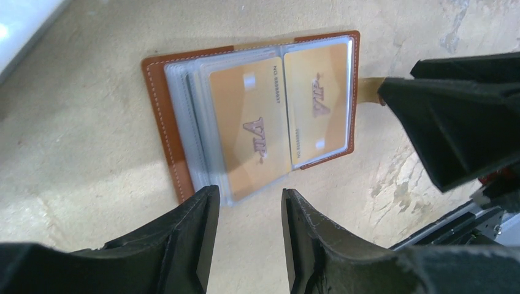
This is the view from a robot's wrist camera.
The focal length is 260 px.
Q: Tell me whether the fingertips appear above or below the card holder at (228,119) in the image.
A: In the image, the fingertips are below the card holder at (228,119).
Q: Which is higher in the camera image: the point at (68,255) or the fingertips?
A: In the camera image, the fingertips appear higher than the point at (68,255).
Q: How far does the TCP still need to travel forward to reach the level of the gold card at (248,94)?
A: Counting only the direction the gripper points, the gold card at (248,94) is ahead of the jaw tips by 5.1 cm.
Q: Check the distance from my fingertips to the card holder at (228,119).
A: The card holder at (228,119) lies roughly 4.5 cm from the fingertips.
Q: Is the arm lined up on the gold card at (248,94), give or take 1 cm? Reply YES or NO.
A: NO
